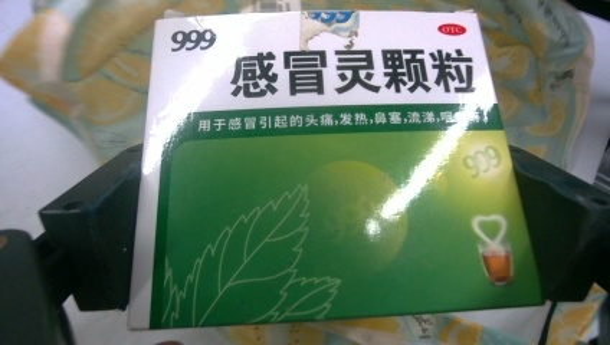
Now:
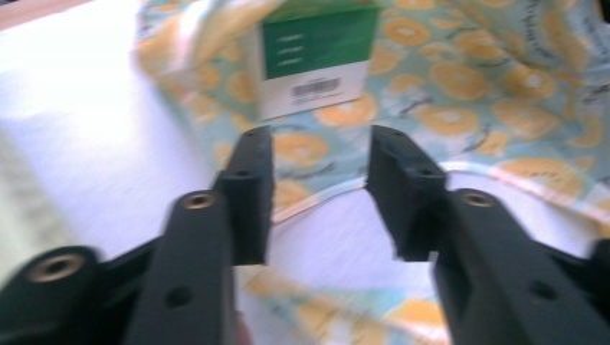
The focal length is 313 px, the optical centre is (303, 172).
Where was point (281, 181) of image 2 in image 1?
hidden
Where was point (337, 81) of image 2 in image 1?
hidden
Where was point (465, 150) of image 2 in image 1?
hidden
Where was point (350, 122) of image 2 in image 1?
hidden
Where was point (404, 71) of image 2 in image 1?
hidden
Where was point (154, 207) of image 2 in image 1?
hidden
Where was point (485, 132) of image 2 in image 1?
hidden
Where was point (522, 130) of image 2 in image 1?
hidden
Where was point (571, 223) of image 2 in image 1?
hidden
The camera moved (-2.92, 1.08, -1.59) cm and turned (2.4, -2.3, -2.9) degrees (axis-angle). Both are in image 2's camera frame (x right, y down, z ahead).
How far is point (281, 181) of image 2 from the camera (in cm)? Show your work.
In image 1: hidden, so can't triangulate
Depth by eye ≈ 20.0 cm
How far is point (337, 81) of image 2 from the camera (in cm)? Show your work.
In image 1: hidden, so can't triangulate
Depth by eye ≈ 23.0 cm
